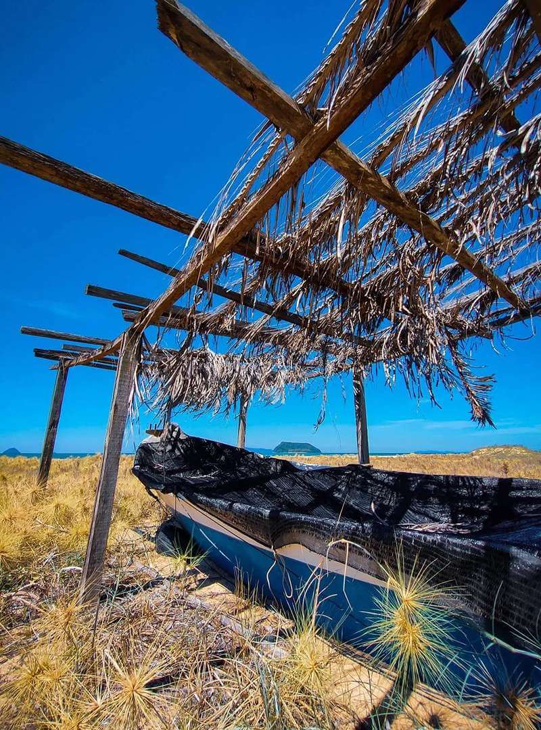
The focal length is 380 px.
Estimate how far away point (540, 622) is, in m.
1.431
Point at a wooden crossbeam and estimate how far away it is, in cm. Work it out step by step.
Location: (249, 301)
Opposite edges: (118, 253), (370, 345)
Apparent span = sqrt((370 - 118)**2 + (345 - 253)**2) = 268 px
Actual span ~ 242.8 cm
Distance from the camera = focal length * actual span / apparent span = 380 * 242.8 / 268 = 344.3 cm
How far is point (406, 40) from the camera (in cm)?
148.9
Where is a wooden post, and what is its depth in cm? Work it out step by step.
Location: (108, 474)
Opposite edges: (86, 601), (126, 334)
Apparent span = sqrt((126 - 86)**2 + (601 - 334)**2) = 270 px
Actual span ~ 216.2 cm
Distance from the camera = focal length * actual span / apparent span = 380 * 216.2 / 270 = 304.3 cm
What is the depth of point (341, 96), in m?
1.677
